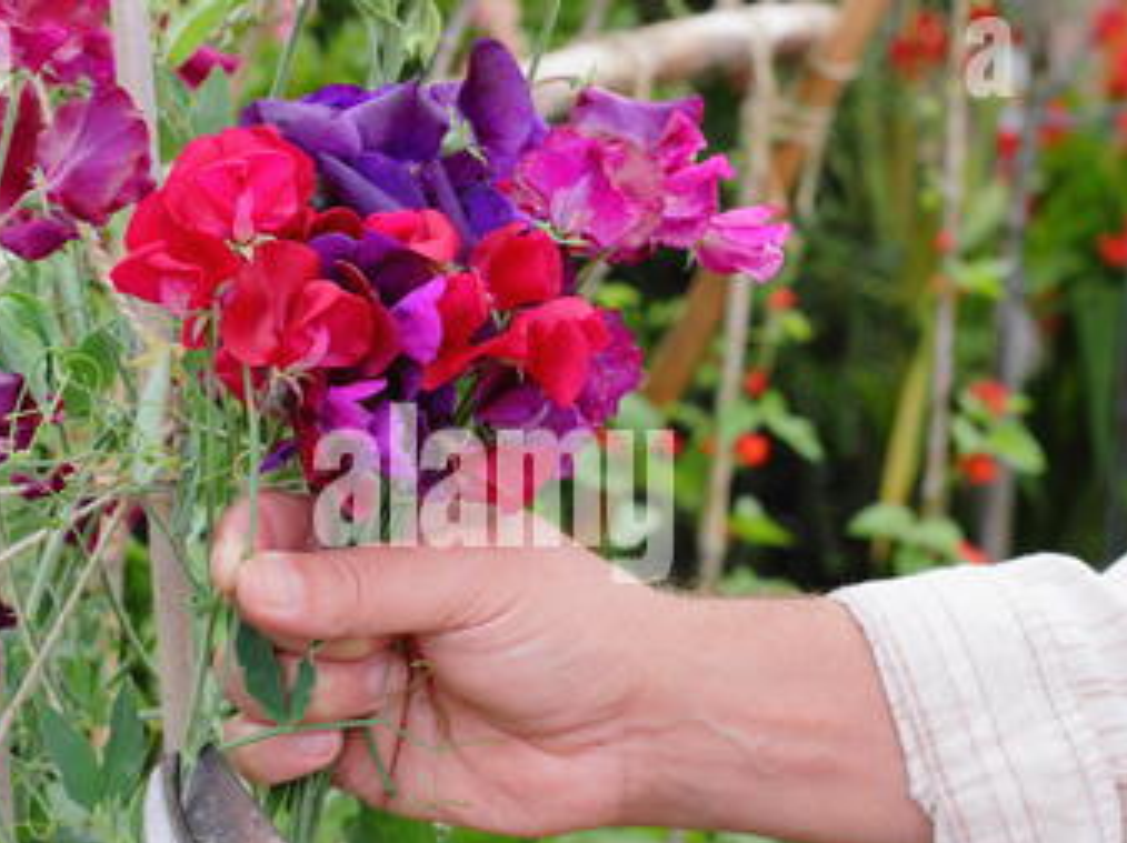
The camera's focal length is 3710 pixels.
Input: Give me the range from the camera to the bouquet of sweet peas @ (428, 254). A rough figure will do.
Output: 92cm
